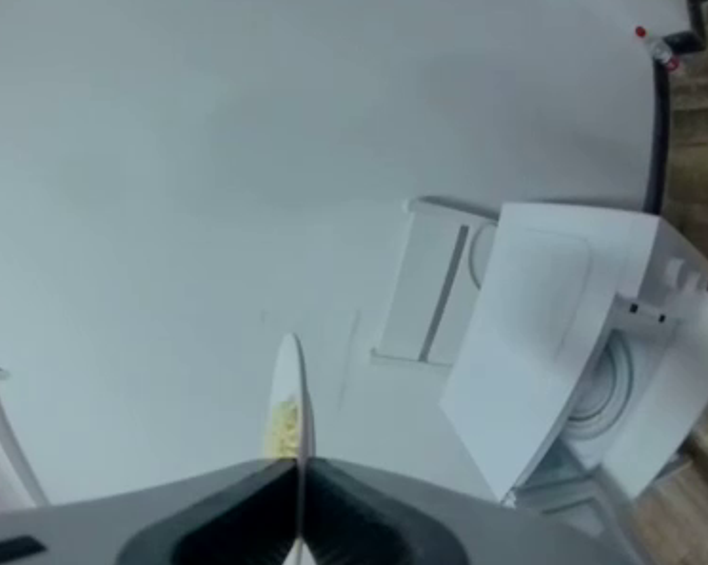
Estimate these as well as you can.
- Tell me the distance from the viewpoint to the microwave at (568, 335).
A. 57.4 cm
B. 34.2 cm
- B. 34.2 cm
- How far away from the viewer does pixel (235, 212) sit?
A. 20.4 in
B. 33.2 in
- A. 20.4 in
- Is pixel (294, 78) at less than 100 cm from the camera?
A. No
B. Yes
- B. Yes
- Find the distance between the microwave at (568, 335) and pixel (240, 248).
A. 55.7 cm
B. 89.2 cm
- A. 55.7 cm
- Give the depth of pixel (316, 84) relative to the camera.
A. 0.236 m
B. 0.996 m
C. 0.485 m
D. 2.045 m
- C. 0.485 m
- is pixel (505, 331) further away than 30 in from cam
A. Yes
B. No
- B. No
